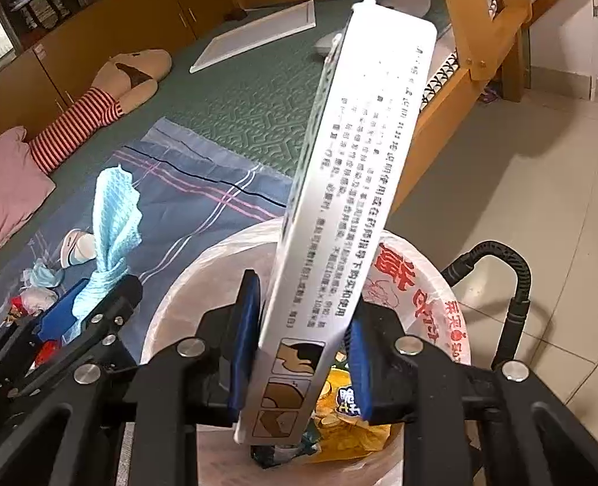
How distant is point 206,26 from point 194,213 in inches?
59.32

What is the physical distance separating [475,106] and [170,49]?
142.7 centimetres

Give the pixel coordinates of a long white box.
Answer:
(354, 190)

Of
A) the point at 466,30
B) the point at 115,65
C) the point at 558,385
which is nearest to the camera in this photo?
the point at 558,385

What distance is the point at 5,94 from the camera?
1.068 metres

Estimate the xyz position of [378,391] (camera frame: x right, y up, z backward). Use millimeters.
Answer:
(17, -34, -73)

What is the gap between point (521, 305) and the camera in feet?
1.372

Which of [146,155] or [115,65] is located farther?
[115,65]

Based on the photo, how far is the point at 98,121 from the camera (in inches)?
44.35

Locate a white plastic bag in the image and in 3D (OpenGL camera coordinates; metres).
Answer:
[423,295], at (0.105, -0.047, -0.290)

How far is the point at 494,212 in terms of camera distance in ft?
2.518

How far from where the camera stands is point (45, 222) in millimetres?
802

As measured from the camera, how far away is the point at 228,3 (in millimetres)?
1583

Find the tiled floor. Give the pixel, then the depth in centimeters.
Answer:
(538, 219), 70.3 centimeters

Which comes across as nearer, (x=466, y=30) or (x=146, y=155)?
(x=466, y=30)

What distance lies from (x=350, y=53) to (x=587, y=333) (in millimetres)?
732

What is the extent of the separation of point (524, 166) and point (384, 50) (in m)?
0.953

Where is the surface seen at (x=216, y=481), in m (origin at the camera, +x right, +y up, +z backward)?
(-0.069, -0.204, -0.247)

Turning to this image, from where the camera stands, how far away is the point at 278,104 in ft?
2.348

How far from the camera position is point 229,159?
24.66 inches
